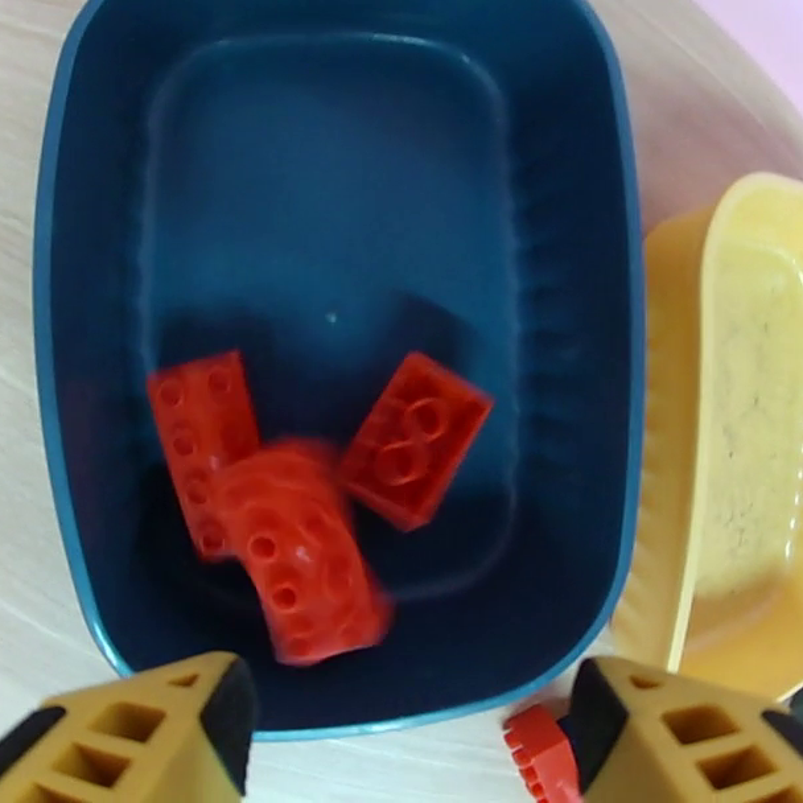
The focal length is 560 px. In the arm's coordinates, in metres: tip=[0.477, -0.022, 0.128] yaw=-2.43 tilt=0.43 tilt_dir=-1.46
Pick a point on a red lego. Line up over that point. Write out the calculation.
Red lego: at (402, 461)
Where the gripper would land: (353, 550)
Error right in the image ≈ 0.020 m
Error up in the image ≈ 0.021 m
Image right, in the arm's axes = (cos(yaw), sin(yaw)) = (cos(-2.43), sin(-2.43)) = (-0.757, -0.653)
Image up, in the arm's axes = (-sin(yaw), cos(yaw)) = (0.653, -0.757)
Move = error right * image right + error up * image up = 0.020 * (-0.757, -0.653) + 0.021 * (0.653, -0.757) = (-0.001, -0.029) m
Target = tip + move = (0.477, -0.022) + (-0.001, -0.029) = (0.476, -0.051) m
Distance to move = sqrt((-0.001)^2 + (-0.029)^2) = 0.029 m
Lined up already (within 0.02 m)? 0.029 >= 0.02, so no
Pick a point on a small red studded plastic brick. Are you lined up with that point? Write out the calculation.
Small red studded plastic brick: at (542, 750)
Where the gripper would land: (353, 550)
Error right in the image ≈ 0.084 m
Error up in the image ≈ -0.119 m
Image right, in the arm's axes = (cos(yaw), sin(yaw)) = (cos(-2.43), sin(-2.43)) = (-0.757, -0.653)
Image up, in the arm's axes = (-sin(yaw), cos(yaw)) = (0.653, -0.757)
Move = error right * image right + error up * image up = 0.084 * (-0.757, -0.653) + (-0.119) * (0.653, -0.757) = (-0.141, 0.035) m
Target = tip + move = (0.477, -0.022) + (-0.141, 0.035) = (0.336, 0.013) m
Distance to move = sqrt((-0.141)^2 + 0.035^2) = 0.145 m
Lined up (within 0.02 m)? 0.145 >= 0.02, so no
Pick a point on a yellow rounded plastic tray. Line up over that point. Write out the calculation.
Yellow rounded plastic tray: at (773, 318)
Where the gripper would land: (353, 550)
Error right in the image ≈ 0.224 m
Error up in the image ≈ 0.079 m
Image right, in the arm's axes = (cos(yaw), sin(yaw)) = (cos(-2.43), sin(-2.43)) = (-0.757, -0.653)
Image up, in the arm's axes = (-sin(yaw), cos(yaw)) = (0.653, -0.757)
Move = error right * image right + error up * image up = 0.224 * (-0.757, -0.653) + 0.079 * (0.653, -0.757) = (-0.118, -0.206) m
Target = tip + move = (0.477, -0.022) + (-0.118, -0.206) = (0.359, -0.228) m
Distance to move = sqrt((-0.118)^2 + (-0.206)^2) = 0.237 m
Lined up already (within 0.02 m)? 0.237 >= 0.02, so no
